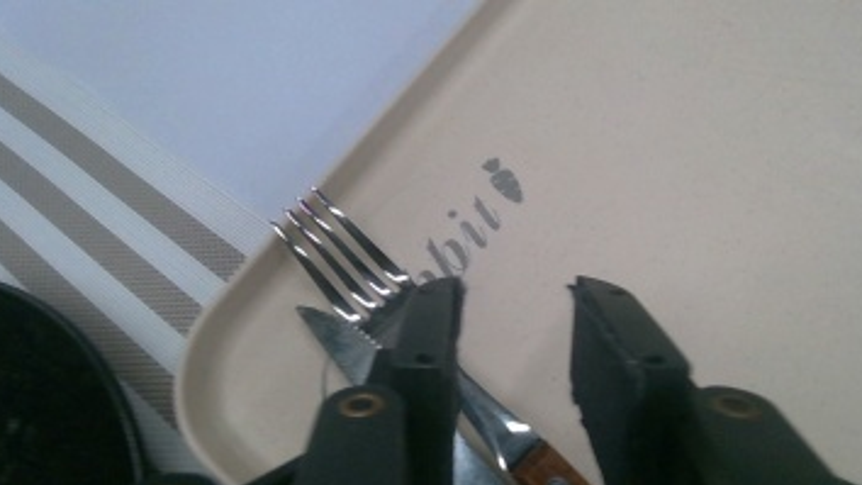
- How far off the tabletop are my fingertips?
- About 4.8 cm
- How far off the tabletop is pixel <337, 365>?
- About 0.0 cm
